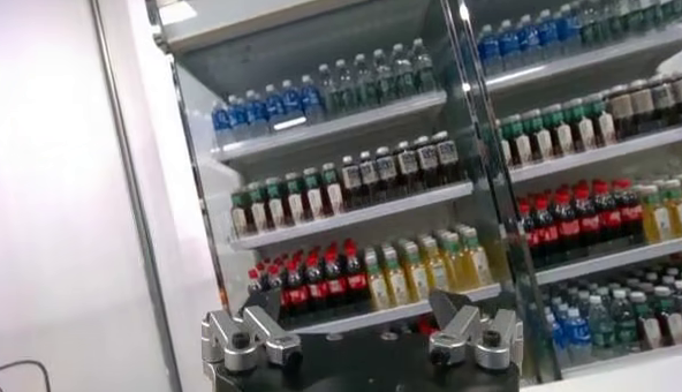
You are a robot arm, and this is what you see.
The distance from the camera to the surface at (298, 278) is 1.3 m.
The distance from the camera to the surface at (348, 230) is 1.6 m.
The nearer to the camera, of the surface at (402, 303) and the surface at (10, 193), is the surface at (402, 303).
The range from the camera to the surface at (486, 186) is 1.2 m.
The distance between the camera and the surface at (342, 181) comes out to 1.4 m.
